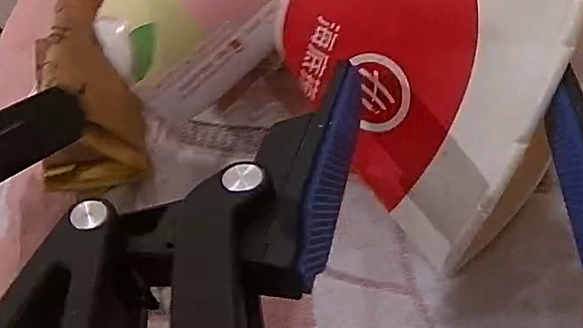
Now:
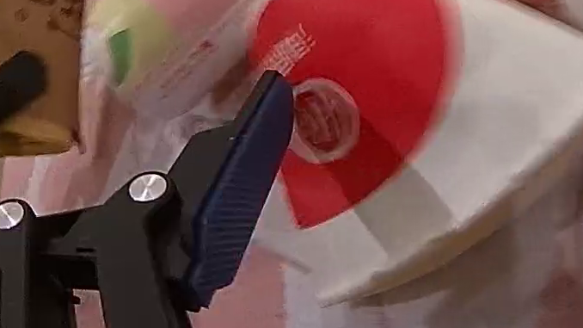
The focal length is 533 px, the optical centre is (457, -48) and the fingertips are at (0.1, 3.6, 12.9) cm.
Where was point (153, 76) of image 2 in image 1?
[176, 74]
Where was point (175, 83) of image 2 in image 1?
[197, 83]
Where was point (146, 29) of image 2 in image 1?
[172, 24]
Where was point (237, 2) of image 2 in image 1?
[271, 1]
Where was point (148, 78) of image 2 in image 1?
[170, 76]
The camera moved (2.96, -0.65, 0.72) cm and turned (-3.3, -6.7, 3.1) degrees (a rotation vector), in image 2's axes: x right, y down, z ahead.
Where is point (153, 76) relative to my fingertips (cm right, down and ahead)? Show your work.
Match in image 1: (176, 74)
Lens distortion: too large to triangulate
Estimated depth ~ 14.3 cm
Right of the camera ~ -9.5 cm
Down from the camera ~ 3.9 cm
Offset = (right, down, depth) - fingertips = (-9.5, 3.9, 14.3) - (0.1, 3.6, 12.9) = (-9.6, 0.3, 1.4) cm
Between the fingers? no
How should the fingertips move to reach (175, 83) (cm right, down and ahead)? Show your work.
Match in image 1: (197, 83)
Lens distortion: too large to triangulate
Estimated depth ~ 14.8 cm
Right of the camera ~ -8.9 cm
Down from the camera ~ 4.2 cm
Offset = (right, down, depth) - fingertips = (-8.9, 4.2, 14.8) - (0.1, 3.6, 12.9) = (-9.0, 0.6, 1.9) cm
Between the fingers? no
